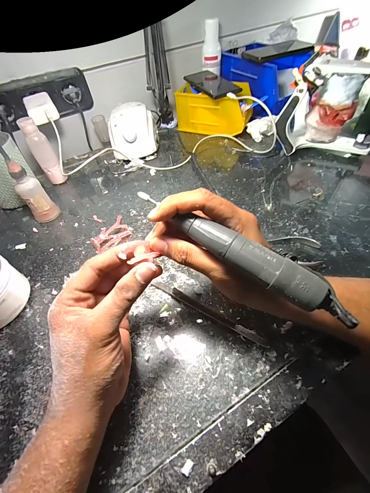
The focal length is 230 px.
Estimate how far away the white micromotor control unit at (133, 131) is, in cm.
52.2
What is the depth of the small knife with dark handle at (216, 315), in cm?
28.1
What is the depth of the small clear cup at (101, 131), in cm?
53.6
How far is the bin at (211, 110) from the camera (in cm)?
56.2
